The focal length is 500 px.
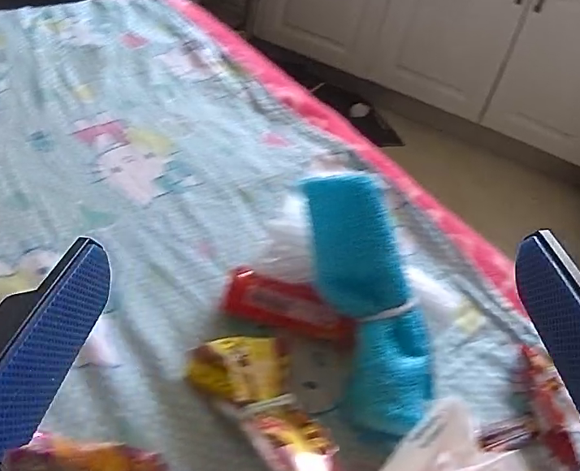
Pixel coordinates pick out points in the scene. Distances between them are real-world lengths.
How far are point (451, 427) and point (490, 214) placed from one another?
1.247m

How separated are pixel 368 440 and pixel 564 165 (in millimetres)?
1542

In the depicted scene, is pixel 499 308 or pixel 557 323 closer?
pixel 557 323

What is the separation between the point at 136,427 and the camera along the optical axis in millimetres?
251

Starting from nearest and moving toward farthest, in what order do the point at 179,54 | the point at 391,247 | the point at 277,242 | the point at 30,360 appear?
the point at 30,360
the point at 391,247
the point at 277,242
the point at 179,54

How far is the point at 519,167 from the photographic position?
5.149 ft

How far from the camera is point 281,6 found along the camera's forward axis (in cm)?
153.9

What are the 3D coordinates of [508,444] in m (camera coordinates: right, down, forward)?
(0.131, 0.139, 0.275)

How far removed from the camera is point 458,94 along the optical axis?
1505 millimetres

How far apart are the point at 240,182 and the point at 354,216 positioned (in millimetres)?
163

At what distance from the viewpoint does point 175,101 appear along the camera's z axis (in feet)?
1.536

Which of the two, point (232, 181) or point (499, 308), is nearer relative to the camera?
point (499, 308)

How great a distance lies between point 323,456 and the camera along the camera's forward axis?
0.698 ft

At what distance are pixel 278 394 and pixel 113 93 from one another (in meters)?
0.334

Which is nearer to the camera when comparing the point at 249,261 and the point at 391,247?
the point at 391,247

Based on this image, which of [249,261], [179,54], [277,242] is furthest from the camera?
[179,54]

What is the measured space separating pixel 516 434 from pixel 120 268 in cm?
27.7

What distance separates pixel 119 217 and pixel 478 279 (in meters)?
0.279

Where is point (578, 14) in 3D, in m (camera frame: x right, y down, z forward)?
(0.852, -0.598, 1.178)

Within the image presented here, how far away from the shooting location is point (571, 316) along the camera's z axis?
0.285ft

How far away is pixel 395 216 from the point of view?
41.9cm

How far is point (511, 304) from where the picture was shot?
1.213ft

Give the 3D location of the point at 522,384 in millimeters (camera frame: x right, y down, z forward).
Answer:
(161, 115, 322)
